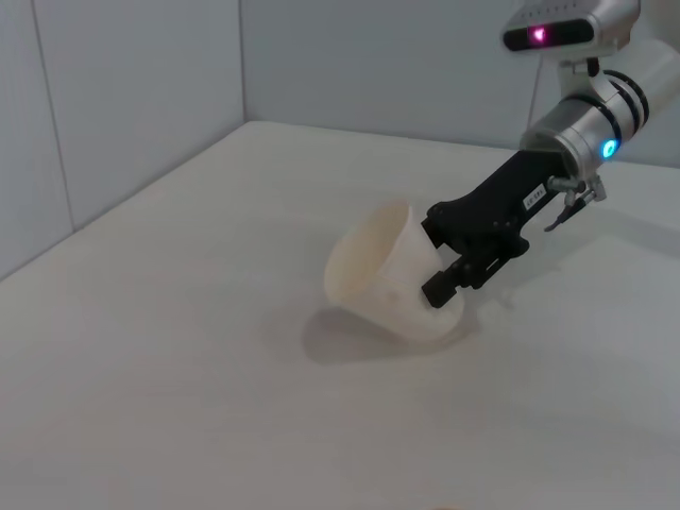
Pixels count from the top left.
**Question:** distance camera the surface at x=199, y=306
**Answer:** About 50.9 cm

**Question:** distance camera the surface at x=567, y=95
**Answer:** About 48.8 cm

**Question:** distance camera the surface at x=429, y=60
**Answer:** About 83.6 cm

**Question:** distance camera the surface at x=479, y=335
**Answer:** About 49.1 cm

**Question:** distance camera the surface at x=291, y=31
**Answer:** About 86.4 cm

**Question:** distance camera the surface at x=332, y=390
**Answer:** About 42.8 cm

